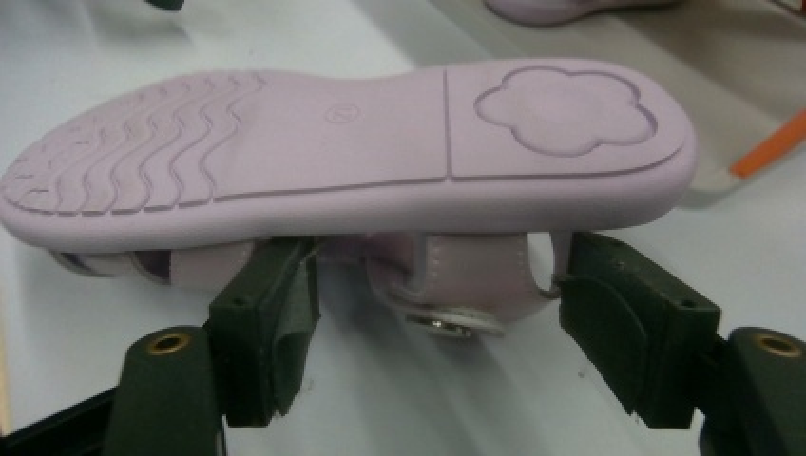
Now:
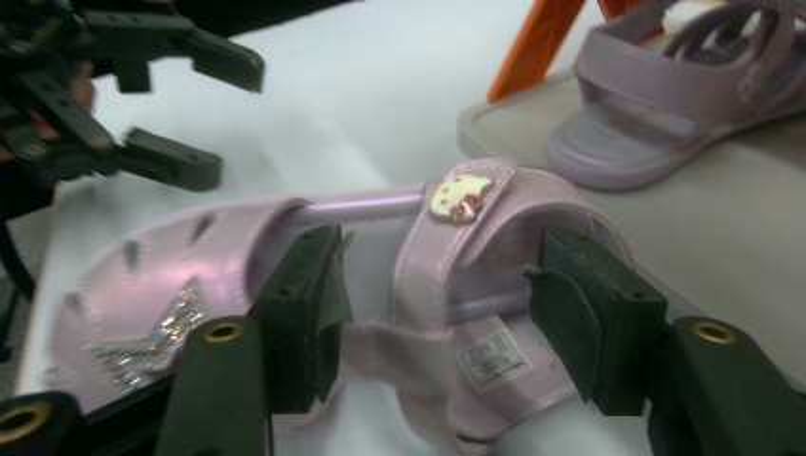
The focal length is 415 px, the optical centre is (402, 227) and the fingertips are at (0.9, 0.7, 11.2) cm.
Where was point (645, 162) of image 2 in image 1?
[554, 2]
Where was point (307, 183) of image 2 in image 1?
out of view
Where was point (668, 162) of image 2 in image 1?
[568, 8]
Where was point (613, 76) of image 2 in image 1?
out of view
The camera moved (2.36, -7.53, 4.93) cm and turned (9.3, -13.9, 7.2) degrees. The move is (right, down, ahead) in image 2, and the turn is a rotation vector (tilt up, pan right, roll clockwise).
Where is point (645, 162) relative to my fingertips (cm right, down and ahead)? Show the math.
Match in image 1: (554, 2)
Lens distortion: small
Without the rotation = (554, 2) rotated by (-9.3, 13.9, -7.2) degrees = (635, 39)
Parallax in y = 39 - 162 = -123 px
Pixels from centre = 39 - 227 = -188 px
Depth = (focal length · move down - pixels from centre · move ahead) / parallax = (415 · (-7.53) - (-188) · 4.93) / (-123) = (-3124.95 - (-926.84)) / (-123) = -2198.11 / (-123) = 17.9 cm
Right of the camera = (x - centre x) · depth / focal length = (645 - 402) · 17.9 / 415 = 10.5 cm
Down from the camera = (y - centre y) · depth / focal length = (162 - 227) · 17.9 / 415 = -2.8 cm
Offset = (right, down, depth) - fingertips = (10.5, -2.8, 17.9) - (0.9, 0.7, 11.2) = (9.6, -3.5, 6.7) cm
Is that point where the fingertips would close? no
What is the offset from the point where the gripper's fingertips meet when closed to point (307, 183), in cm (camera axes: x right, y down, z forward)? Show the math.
Match in image 1: out of view, so can't triangulate
Depth by eye ≈ 24.4 cm
Right of the camera = (x - centre x) · depth / focal length = (307 - 402) · 24.4 / 415 = -5.6 cm
Down from the camera = (y - centre y) · depth / focal length = (183 - 227) · 24.4 / 415 = -2.6 cm
Offset = (right, down, depth) - fingertips = (-5.6, -2.6, 24.4) - (0.9, 0.7, 11.2) = (-6.5, -3.3, 13.2) cm
Is that point where the fingertips would close? no
